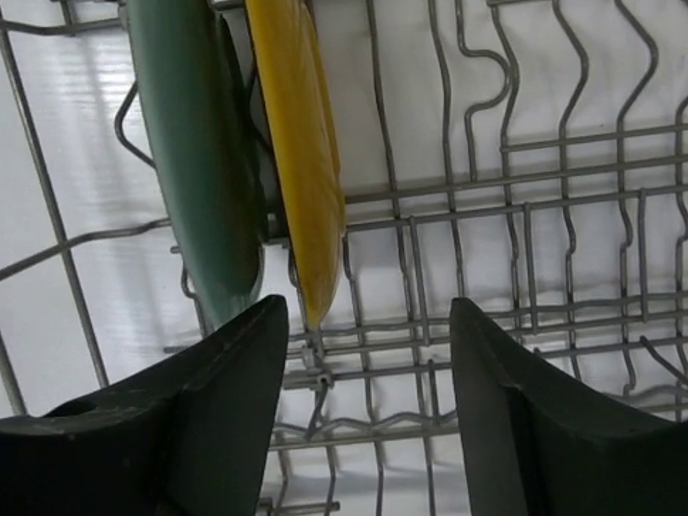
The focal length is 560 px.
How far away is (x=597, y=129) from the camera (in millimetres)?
266

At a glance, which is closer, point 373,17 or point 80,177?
point 373,17

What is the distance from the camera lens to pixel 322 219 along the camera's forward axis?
0.549 ft

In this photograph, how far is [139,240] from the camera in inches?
12.03

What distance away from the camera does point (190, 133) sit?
6.10 inches

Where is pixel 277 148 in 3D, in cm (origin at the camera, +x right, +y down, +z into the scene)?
(-1.8, -2.9, 15.0)

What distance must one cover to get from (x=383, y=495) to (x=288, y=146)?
0.860 ft

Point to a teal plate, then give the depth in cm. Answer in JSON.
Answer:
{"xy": [192, 129], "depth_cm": 15.6}

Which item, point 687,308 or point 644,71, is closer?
point 644,71

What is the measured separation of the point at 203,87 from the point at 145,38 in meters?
0.021

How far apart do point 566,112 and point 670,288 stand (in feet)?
0.368

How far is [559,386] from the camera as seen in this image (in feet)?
0.275

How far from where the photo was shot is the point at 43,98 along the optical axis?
11.33 inches

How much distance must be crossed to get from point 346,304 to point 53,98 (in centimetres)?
18.2

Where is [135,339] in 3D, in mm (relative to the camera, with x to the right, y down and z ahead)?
(-117, 46, 324)

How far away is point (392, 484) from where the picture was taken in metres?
0.338

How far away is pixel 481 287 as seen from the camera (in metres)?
0.294

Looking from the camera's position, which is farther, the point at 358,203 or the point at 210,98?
the point at 358,203

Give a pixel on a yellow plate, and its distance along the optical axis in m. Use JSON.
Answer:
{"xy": [294, 115], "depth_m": 0.151}
